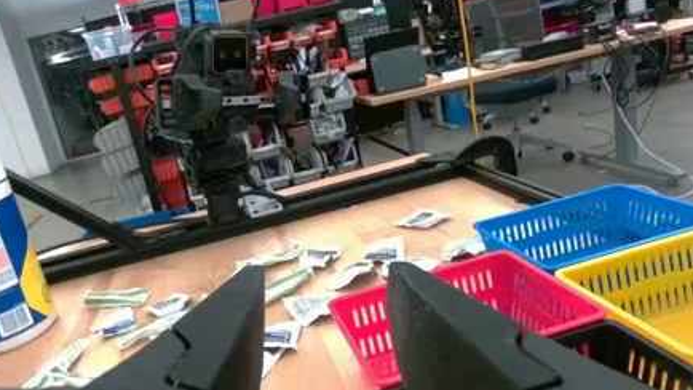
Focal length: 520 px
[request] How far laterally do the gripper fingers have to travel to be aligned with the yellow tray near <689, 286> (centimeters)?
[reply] 29.4 centimeters right.
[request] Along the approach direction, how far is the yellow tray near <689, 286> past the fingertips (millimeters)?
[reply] 232 millimeters.
